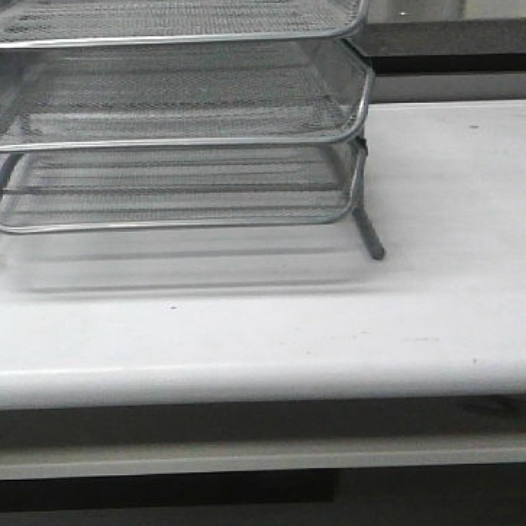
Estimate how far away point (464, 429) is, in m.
0.575
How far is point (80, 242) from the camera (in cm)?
53.1
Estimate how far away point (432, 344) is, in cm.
40.8
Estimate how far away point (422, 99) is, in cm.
83.5
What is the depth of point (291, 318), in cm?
43.3
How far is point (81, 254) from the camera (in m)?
0.516
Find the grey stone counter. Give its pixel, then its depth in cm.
(451, 9), 140.6 cm
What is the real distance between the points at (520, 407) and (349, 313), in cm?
25.8
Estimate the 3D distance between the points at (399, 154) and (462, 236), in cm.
17.2
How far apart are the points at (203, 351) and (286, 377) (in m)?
0.049
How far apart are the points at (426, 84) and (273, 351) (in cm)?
53.6
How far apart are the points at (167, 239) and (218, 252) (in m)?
0.043
